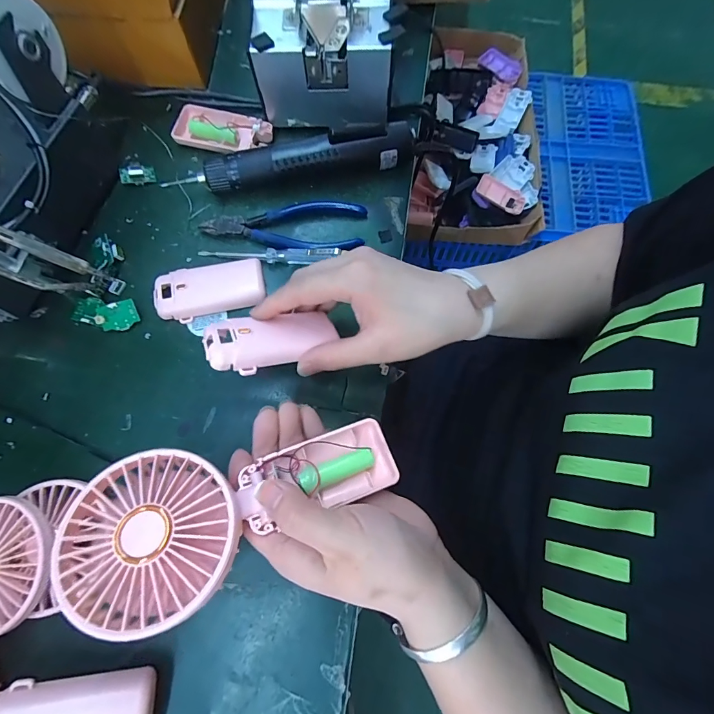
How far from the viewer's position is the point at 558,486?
0.231 meters

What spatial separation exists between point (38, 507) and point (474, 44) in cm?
110.8

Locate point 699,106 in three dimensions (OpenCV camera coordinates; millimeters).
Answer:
(1234, -901, 1364)

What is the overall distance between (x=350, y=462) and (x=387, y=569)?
0.065 metres

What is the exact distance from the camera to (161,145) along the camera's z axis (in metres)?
0.383

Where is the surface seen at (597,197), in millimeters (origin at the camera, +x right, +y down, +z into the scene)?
(494, -327, 777)

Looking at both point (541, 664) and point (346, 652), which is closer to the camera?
point (541, 664)

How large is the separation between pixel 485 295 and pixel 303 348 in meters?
0.132

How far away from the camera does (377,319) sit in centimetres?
24.8

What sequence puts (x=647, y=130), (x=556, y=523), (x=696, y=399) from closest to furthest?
(x=696, y=399)
(x=556, y=523)
(x=647, y=130)

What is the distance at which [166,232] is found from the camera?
1.175 feet

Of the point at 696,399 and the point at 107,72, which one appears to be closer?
the point at 696,399

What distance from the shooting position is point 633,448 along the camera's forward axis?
0.205 metres

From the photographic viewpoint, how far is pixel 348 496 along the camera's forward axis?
0.246 metres

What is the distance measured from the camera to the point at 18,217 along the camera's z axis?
28.2cm

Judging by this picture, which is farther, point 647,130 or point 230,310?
point 647,130

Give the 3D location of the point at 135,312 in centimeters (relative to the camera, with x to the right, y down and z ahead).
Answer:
(-19.1, -3.8, 32.6)

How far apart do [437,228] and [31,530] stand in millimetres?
672

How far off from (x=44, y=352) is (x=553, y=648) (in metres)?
0.424

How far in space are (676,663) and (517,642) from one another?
9.7 cm

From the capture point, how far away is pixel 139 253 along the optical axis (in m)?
0.350

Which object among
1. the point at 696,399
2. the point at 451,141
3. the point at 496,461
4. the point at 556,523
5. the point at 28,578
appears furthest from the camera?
the point at 451,141

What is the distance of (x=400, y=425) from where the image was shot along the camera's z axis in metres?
0.380
